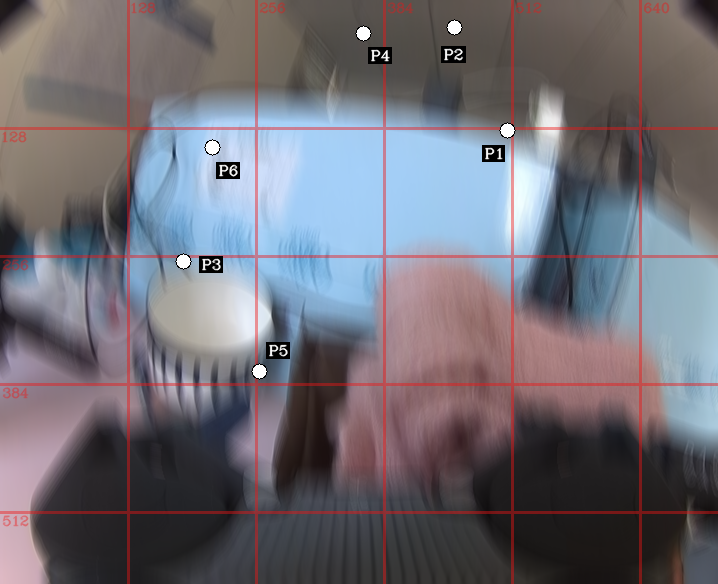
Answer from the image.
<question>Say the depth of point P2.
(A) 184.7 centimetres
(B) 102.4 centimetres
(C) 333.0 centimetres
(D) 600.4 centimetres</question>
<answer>A</answer>
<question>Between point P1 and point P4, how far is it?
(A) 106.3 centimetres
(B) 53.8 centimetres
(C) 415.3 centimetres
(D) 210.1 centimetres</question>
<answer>D</answer>
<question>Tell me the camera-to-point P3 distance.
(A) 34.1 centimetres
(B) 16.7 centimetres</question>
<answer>A</answer>
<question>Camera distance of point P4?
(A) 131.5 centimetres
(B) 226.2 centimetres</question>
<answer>B</answer>
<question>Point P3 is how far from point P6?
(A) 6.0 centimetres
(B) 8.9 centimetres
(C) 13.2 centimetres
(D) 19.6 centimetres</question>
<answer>C</answer>
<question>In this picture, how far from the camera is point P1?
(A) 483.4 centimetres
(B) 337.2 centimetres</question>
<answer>B</answer>
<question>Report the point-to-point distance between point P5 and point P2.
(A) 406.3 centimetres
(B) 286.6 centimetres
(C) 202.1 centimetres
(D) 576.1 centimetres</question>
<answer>B</answer>
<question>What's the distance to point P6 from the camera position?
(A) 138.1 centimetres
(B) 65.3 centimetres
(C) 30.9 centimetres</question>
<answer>C</answer>
